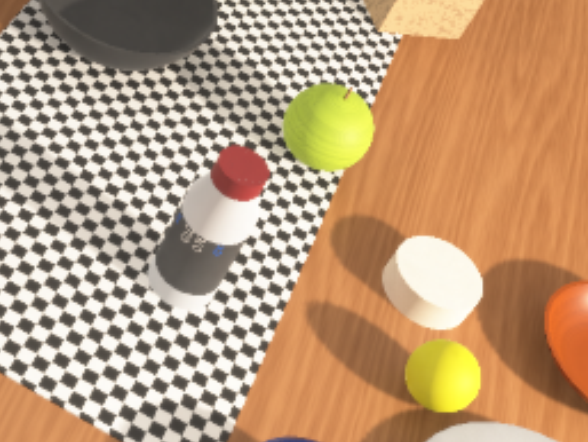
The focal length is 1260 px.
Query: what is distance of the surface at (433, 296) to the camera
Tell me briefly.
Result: Looks like 82.6 cm.
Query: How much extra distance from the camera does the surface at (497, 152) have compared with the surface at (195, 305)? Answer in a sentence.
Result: That's about 22.1 cm.
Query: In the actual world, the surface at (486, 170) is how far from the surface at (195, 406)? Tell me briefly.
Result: 34.2 cm or so.
